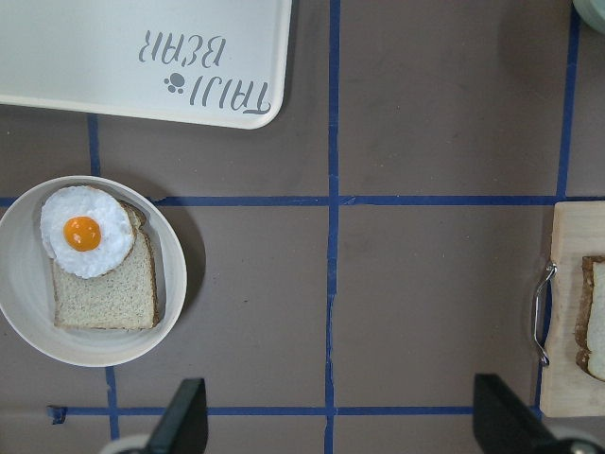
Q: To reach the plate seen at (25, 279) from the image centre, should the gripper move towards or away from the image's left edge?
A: towards
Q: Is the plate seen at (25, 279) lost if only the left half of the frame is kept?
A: no
